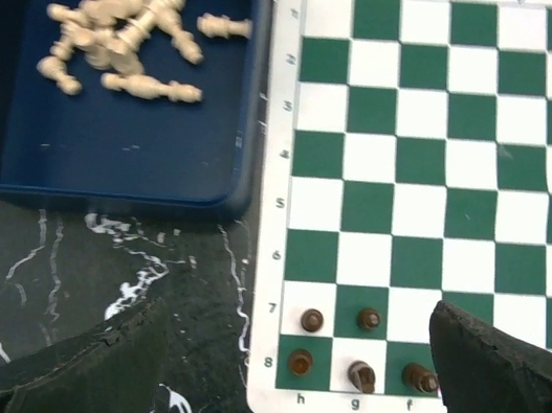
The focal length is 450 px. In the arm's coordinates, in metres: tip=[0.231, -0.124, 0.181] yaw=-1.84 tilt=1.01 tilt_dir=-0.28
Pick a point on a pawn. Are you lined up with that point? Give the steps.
Pawn: at (52, 67)
Spot straight below the gripper: (297, 313)
Error right in the image: about -0.175 m
Error up in the image: about 0.174 m
Image right, in the arm's axes = (cos(yaw), sin(yaw)) = (cos(-1.84), sin(-1.84)) = (-0.266, -0.964)
Image up, in the arm's axes = (-sin(yaw), cos(yaw)) = (0.964, -0.266)
Move = error right * image right + error up * image up = -0.175 * (-0.266, -0.964) + 0.174 * (0.964, -0.266) = (0.214, 0.122) m
Goal = tip + move = (0.231, -0.124) + (0.214, 0.122) = (0.445, -0.002) m
Length of the move = sqrt(0.214^2 + 0.122^2) = 0.246 m
Lined up (within 0.02 m)? 0.246 >= 0.02, so no
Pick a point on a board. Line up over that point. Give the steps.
Board: at (493, 178)
Spot straight below the gripper: (297, 313)
Error right in the image: about 0.141 m
Error up in the image: about 0.096 m
Image right, in the arm's axes = (cos(yaw), sin(yaw)) = (cos(-1.84), sin(-1.84)) = (-0.266, -0.964)
Image up, in the arm's axes = (-sin(yaw), cos(yaw)) = (0.964, -0.266)
Move = error right * image right + error up * image up = 0.141 * (-0.266, -0.964) + 0.096 * (0.964, -0.266) = (0.055, -0.161) m
Goal = tip + move = (0.231, -0.124) + (0.055, -0.161) = (0.286, -0.285) m
Length of the move = sqrt(0.055^2 + (-0.161)^2) = 0.170 m
Lined up to begin with (within 0.02 m)? 0.170 >= 0.02, so no
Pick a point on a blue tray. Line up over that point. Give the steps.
Blue tray: at (102, 151)
Spot straight below the gripper: (297, 313)
Error right in the image: about -0.142 m
Error up in the image: about 0.115 m
Image right, in the arm's axes = (cos(yaw), sin(yaw)) = (cos(-1.84), sin(-1.84)) = (-0.266, -0.964)
Image up, in the arm's axes = (-sin(yaw), cos(yaw)) = (0.964, -0.266)
Move = error right * image right + error up * image up = -0.142 * (-0.266, -0.964) + 0.115 * (0.964, -0.266) = (0.149, 0.106) m
Goal = tip + move = (0.231, -0.124) + (0.149, 0.106) = (0.380, -0.018) m
Length of the move = sqrt(0.149^2 + 0.106^2) = 0.183 m
Lined up to begin with (within 0.02 m)? 0.183 >= 0.02, so no
